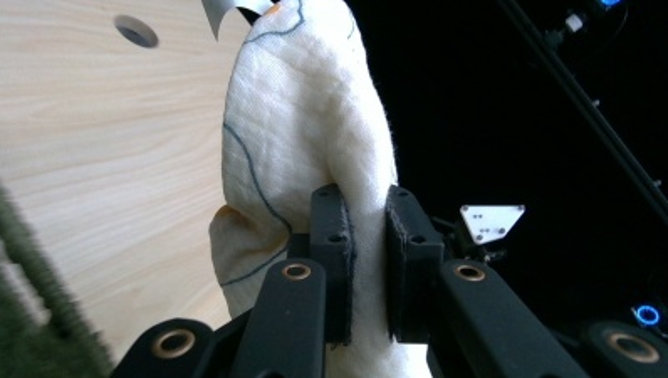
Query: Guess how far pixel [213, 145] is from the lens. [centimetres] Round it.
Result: Around 41 cm.
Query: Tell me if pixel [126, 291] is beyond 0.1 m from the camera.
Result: yes
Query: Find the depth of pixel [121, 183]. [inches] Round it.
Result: That's 12 in.
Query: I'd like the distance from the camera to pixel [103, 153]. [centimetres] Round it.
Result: It's 31 cm away.
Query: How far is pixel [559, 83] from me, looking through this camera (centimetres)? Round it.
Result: 121 cm or so.
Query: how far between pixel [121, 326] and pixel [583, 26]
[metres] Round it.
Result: The distance is about 1.47 m.
